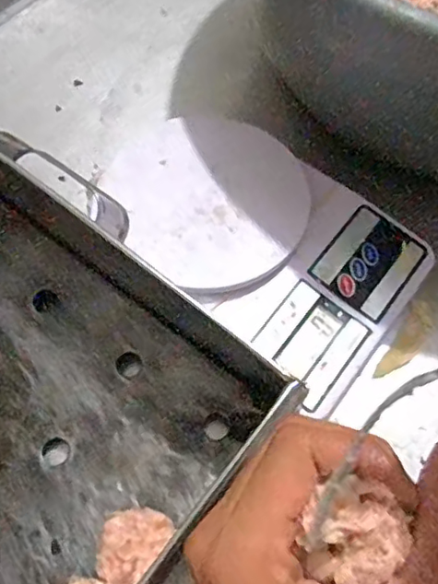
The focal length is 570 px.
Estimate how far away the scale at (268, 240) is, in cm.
37.7
